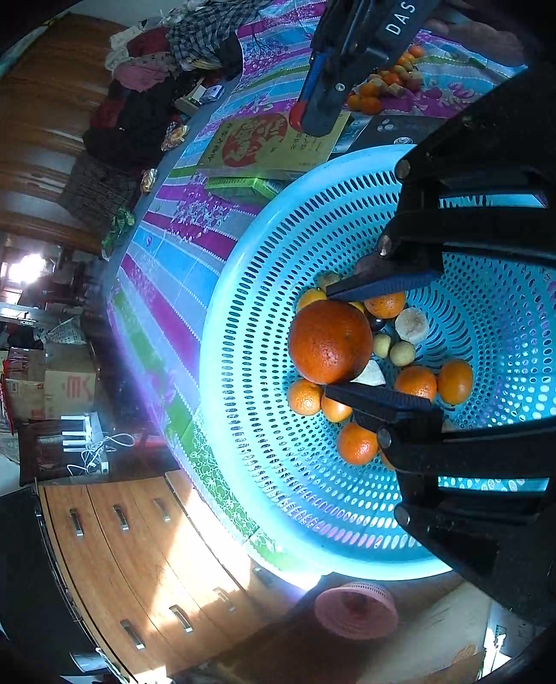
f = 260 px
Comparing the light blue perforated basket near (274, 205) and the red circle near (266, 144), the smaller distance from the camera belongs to the light blue perforated basket.
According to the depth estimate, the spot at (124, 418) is 1068 mm from the camera.
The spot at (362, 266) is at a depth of 88 mm.
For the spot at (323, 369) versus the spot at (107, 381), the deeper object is the spot at (107, 381).
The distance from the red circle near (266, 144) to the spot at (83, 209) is 1810 mm.
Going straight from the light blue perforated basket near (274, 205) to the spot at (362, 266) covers 194 mm.
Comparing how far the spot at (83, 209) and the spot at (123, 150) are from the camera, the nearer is the spot at (123, 150).
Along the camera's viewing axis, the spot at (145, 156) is 1150 mm out.
